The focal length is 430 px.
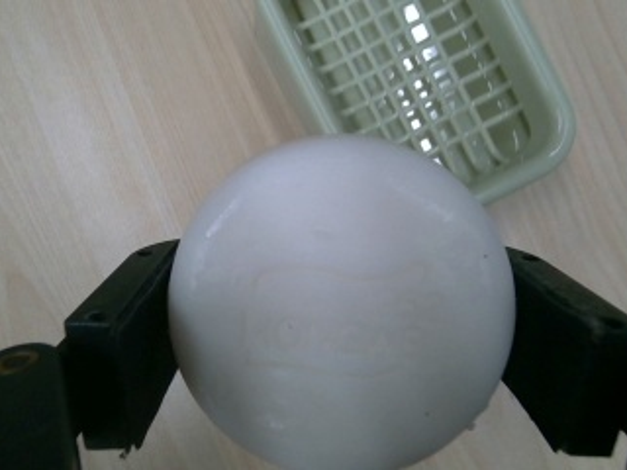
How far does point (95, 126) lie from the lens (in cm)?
18.1

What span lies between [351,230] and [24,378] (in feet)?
0.167

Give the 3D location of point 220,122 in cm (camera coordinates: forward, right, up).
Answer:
(18.4, -4.1, 4.9)

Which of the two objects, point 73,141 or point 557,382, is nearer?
point 557,382

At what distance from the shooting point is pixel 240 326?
0.068 metres

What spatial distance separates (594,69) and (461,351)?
0.184m

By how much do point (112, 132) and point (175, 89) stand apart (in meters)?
0.033

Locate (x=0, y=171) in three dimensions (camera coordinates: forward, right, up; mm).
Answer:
(178, -138, 28)

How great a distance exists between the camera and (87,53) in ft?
0.596

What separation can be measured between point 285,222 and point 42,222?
0.161m

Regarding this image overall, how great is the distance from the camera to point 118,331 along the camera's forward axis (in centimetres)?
6.2

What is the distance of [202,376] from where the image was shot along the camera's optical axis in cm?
7.2

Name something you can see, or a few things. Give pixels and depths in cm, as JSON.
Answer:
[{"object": "ball", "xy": [341, 298], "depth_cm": 6.5}]

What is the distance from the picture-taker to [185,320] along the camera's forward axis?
0.232ft

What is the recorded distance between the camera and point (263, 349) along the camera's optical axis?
67 mm

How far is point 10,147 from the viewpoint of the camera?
178mm
